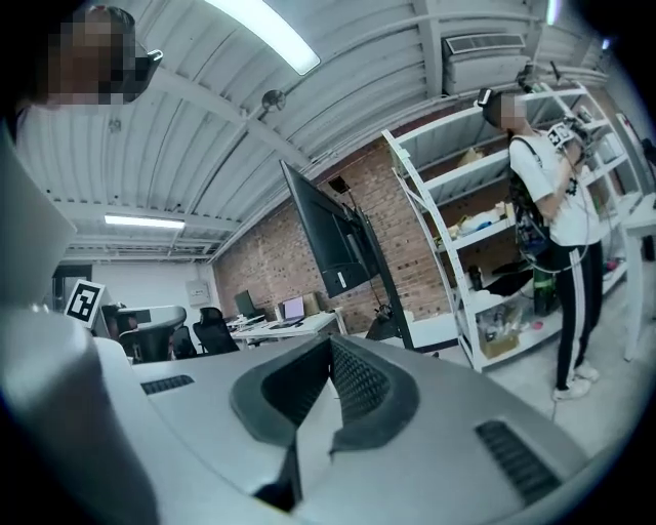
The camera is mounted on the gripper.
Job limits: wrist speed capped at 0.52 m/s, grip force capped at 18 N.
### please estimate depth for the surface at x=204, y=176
5.4 feet

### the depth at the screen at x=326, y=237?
2.2 feet

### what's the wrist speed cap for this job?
The wrist speed cap is 0.52 m/s.

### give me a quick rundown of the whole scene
It's a fisheye view of a workspace with a brick wall, a white ribbed ceiling and bright strip lights. A big black screen on a stand is in the middle, with desks and dark chairs behind it on the left. White shelving with assorted items is on the right, next to someone in a white T-shirt and dark trousers with white side stripes.

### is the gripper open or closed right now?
Closed, tips together.

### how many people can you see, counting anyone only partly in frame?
Two people are visible.

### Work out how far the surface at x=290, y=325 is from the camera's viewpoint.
4.9 feet

